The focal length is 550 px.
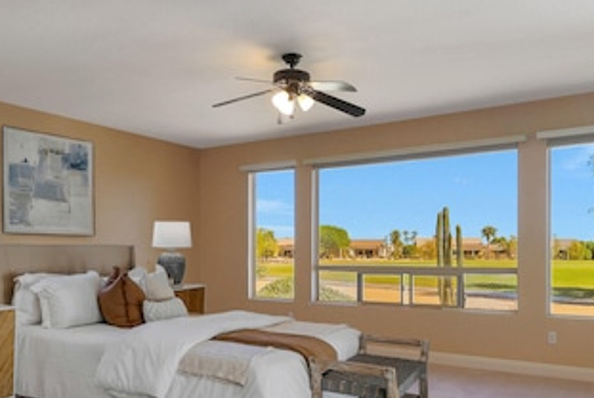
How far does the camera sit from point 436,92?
506 centimetres

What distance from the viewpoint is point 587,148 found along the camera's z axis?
5.20m

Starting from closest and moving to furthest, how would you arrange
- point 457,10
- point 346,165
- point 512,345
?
point 457,10, point 512,345, point 346,165

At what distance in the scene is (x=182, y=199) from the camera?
711cm

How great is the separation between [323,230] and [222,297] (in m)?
1.67

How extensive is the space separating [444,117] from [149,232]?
357 centimetres

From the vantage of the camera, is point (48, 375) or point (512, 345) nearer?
point (48, 375)

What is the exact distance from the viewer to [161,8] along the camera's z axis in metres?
3.33

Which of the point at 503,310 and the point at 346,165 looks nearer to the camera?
the point at 503,310

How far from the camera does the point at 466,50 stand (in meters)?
4.04

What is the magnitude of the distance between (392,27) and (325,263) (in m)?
3.45

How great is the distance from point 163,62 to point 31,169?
2021 millimetres

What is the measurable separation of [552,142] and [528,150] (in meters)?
0.22

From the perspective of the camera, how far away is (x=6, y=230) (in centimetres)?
500

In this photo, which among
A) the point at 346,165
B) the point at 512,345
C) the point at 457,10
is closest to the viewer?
the point at 457,10

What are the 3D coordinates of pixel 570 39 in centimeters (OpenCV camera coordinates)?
(182, -104, 386)

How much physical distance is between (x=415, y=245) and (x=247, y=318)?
270 centimetres

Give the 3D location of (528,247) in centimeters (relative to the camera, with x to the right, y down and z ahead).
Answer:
(222, 49, 532)

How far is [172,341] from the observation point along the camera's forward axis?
3.12 meters

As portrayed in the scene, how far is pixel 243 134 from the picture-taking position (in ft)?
21.9

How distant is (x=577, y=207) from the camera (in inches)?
203

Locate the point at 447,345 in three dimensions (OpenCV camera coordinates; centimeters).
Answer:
(157, 154, 563)

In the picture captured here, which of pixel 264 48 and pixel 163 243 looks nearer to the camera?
pixel 264 48
